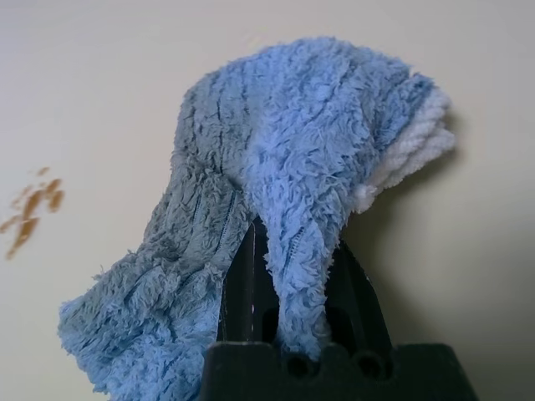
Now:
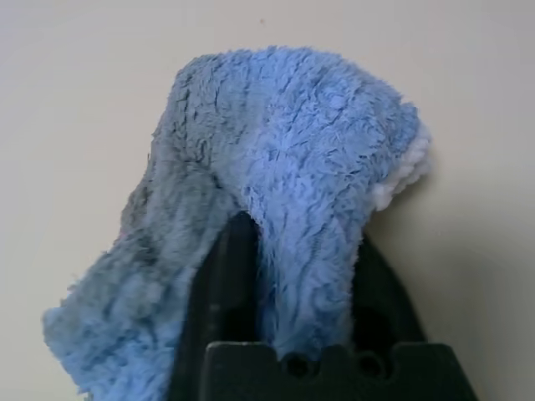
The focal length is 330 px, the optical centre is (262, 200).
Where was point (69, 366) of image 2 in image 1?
moved
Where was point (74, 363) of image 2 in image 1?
moved
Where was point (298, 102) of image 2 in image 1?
moved
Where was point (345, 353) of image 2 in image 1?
on the gripper
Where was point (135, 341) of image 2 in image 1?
moved
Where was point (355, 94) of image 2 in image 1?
moved
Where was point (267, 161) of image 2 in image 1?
moved
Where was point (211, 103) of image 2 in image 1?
moved
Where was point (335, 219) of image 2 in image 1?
moved
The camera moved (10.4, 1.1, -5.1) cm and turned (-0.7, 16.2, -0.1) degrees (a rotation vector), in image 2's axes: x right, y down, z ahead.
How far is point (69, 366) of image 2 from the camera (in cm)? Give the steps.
Same point in image 1: it moved, so can't triangulate
Depth by eye ≈ 10.0 cm
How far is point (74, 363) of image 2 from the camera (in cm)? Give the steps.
Same point in image 1: it moved, so can't triangulate
Depth by eye ≈ 9.9 cm
